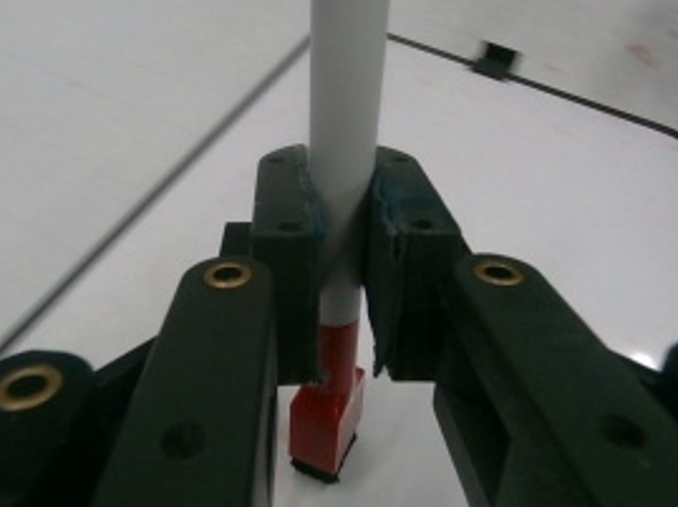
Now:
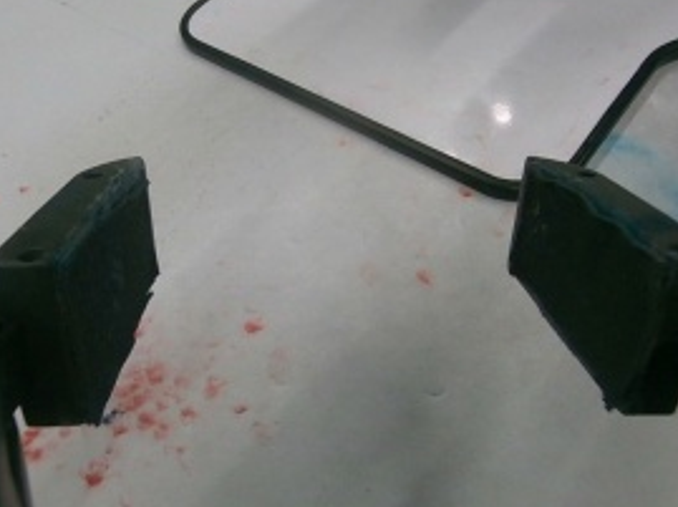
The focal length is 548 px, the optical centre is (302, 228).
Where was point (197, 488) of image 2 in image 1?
out of view
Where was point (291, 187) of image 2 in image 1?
out of view
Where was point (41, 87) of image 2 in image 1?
out of view
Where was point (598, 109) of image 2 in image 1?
out of view
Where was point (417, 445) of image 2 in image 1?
out of view
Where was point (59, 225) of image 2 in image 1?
on the gripper
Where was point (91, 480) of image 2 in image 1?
out of view
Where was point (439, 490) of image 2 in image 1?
out of view
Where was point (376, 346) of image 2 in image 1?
out of view
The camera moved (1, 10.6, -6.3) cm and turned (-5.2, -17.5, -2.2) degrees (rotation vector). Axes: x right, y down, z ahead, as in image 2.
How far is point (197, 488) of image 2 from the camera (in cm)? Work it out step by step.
Match in image 1: out of view, so can't triangulate
Depth ≈ 12.1 cm
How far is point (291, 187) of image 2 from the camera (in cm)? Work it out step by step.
Match in image 1: out of view, so can't triangulate
Depth ≈ 16.4 cm
